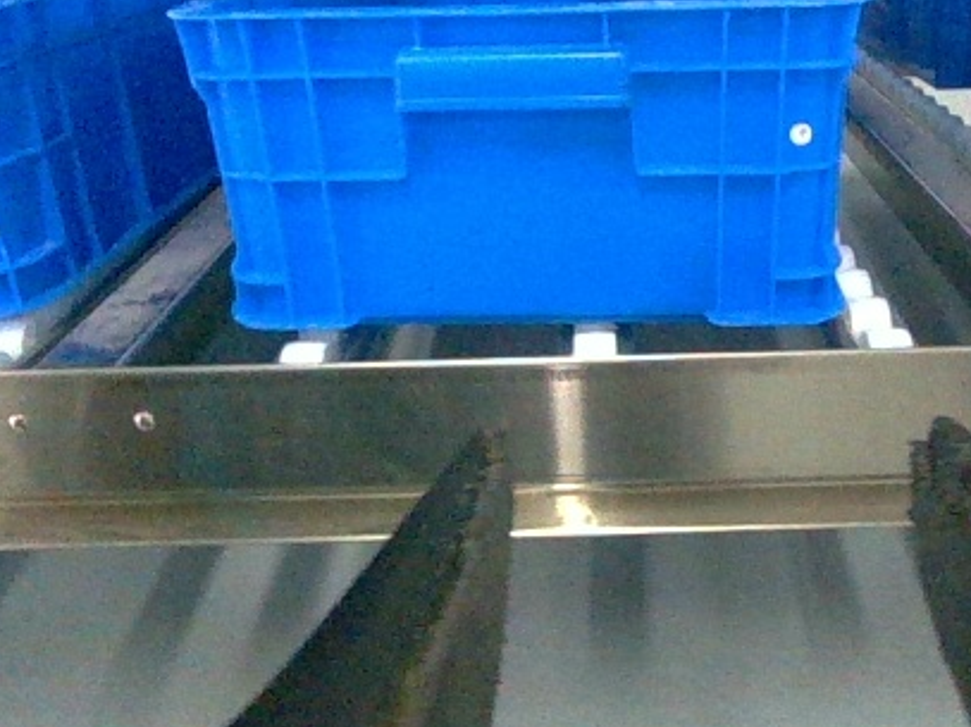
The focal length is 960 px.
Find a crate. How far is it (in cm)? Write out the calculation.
Position in the image: (576, 127)
Endpoints: (214, 131), (842, 125)
Size in the image = sqrt((842 - 214)**2 + (131 - 125)**2) = 628 px
Real size ~ 28.9 cm
Distance from the camera = focal length * real size / size in the image = 960 * 28.9 / 628 = 44.2 cm
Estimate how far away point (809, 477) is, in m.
0.44
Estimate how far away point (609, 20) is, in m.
0.41
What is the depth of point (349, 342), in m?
0.49
